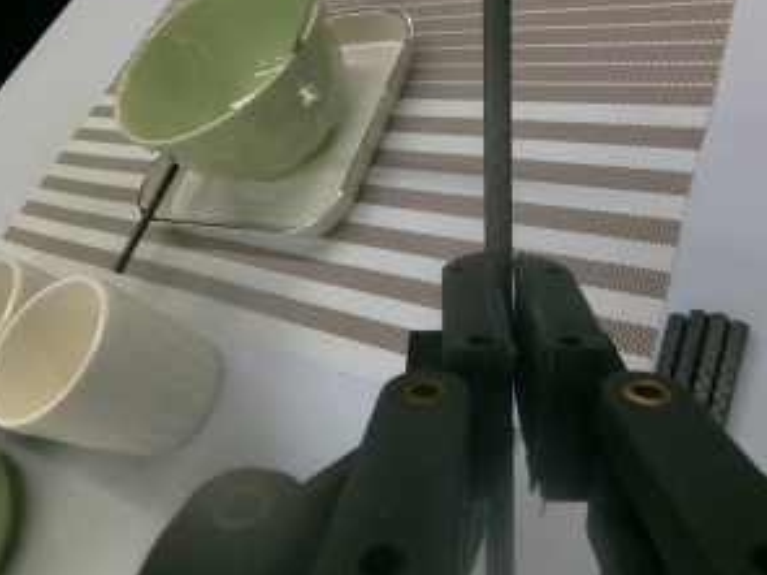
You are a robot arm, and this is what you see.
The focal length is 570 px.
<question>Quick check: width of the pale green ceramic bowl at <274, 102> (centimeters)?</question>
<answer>11.3 cm</answer>
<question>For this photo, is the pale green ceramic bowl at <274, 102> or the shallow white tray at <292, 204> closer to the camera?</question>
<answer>The pale green ceramic bowl</answer>
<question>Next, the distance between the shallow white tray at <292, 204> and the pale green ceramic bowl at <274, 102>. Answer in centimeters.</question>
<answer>6.1 cm</answer>
